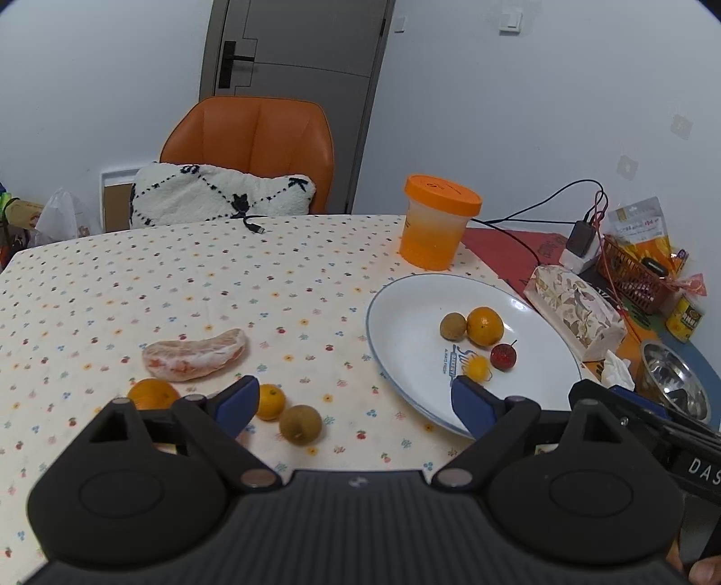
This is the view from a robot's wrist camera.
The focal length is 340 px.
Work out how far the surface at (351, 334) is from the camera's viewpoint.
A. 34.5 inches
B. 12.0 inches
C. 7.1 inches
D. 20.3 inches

B. 12.0 inches

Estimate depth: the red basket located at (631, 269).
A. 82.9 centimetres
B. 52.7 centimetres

B. 52.7 centimetres

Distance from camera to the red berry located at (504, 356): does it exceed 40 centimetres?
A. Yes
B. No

B. No

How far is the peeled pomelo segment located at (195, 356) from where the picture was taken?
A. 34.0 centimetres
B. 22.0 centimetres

B. 22.0 centimetres

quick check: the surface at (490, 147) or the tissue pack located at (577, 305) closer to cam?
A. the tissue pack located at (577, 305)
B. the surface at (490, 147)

A. the tissue pack located at (577, 305)

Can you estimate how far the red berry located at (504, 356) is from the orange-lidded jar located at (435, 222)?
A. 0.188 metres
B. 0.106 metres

A. 0.188 metres

